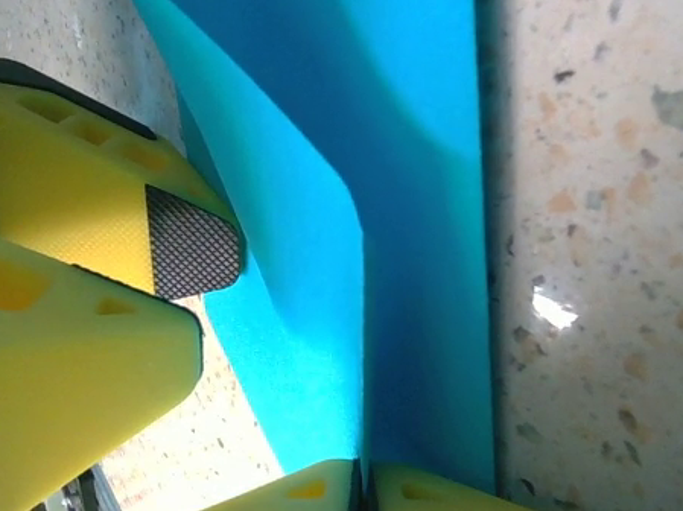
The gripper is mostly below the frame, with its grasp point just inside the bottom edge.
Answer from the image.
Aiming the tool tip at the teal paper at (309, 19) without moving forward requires 1 cm to the left and 7 cm up.
